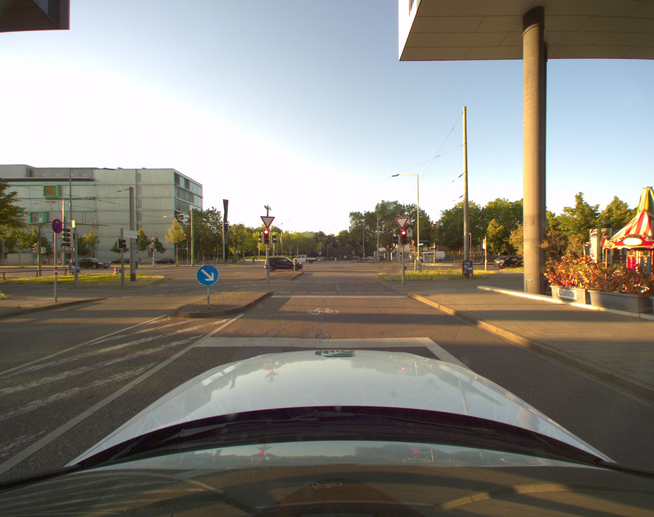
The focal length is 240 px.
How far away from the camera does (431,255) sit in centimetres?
4791

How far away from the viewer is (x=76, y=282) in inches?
661

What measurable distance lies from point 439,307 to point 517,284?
835cm

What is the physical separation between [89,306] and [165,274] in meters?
15.1

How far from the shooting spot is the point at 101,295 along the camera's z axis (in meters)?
11.9

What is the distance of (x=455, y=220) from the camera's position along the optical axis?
61563mm

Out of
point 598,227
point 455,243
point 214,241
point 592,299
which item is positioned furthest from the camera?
point 214,241

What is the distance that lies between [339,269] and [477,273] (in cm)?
1400

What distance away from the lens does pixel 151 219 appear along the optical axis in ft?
226

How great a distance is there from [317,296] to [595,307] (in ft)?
27.2

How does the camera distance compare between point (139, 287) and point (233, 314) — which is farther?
point (139, 287)

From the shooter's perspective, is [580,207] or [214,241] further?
[214,241]

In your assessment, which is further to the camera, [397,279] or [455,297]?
[397,279]

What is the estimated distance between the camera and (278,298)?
9.63 m

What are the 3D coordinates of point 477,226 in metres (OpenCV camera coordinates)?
(36.81, -7.68, 61.88)

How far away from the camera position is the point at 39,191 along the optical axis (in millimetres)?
68299

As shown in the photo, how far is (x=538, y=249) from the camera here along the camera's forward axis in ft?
30.1

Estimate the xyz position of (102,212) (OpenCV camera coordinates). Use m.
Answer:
(-64.15, -12.17, 68.62)

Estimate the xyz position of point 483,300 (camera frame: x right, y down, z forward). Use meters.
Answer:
(5.02, 1.41, 8.06)

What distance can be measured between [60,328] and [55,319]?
5.38 feet

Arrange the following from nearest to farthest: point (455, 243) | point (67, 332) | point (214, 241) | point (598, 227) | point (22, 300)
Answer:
point (67, 332), point (22, 300), point (598, 227), point (455, 243), point (214, 241)

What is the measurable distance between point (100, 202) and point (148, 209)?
13440 mm

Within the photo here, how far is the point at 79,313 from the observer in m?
7.75
